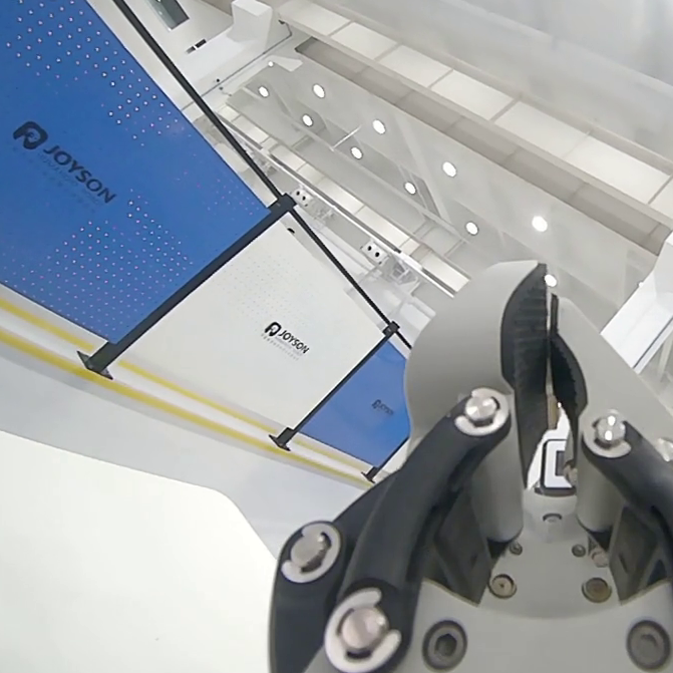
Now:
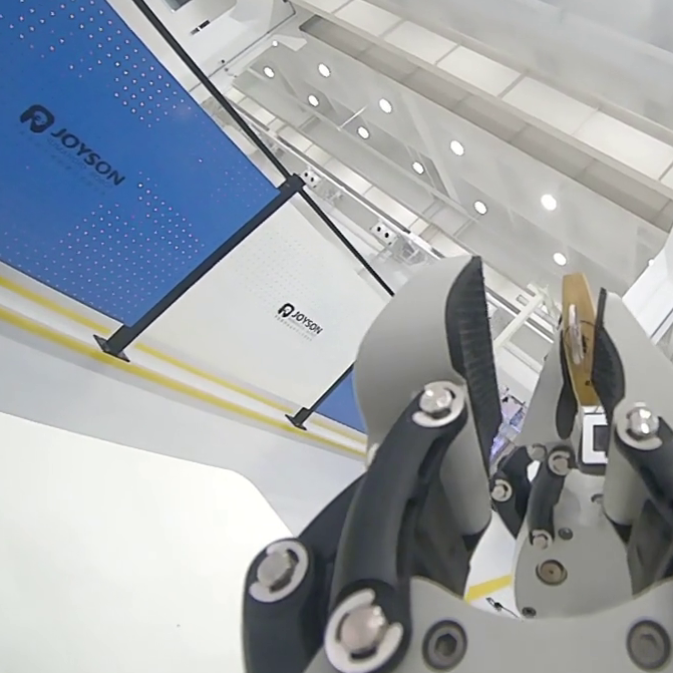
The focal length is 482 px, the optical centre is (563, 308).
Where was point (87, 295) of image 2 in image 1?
[73, 311]
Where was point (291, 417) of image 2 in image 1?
[274, 437]
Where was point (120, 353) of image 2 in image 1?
[104, 370]
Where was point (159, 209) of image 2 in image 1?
[149, 226]
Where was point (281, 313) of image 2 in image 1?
[267, 332]
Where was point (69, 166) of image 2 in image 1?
[61, 183]
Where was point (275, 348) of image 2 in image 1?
[260, 367]
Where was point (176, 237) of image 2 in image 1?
[164, 254]
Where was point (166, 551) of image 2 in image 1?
[147, 567]
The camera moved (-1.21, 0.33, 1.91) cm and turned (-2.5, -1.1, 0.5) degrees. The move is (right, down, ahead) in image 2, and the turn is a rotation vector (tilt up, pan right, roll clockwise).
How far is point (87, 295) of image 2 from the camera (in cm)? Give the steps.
Match in image 1: (73, 311)
Lens distortion: too large to triangulate
Estimated depth ≈ 188.6 cm
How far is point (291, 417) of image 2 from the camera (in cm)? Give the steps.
Match in image 1: (274, 437)
Lens distortion: small
Corrected for the turn = (274, 437) rotated by (2.5, 1.1, -0.5) degrees = (290, 416)
Disparity in x = 290 - 291 = -1 px, too small to triangulate
Estimated depth ≈ 329.4 cm
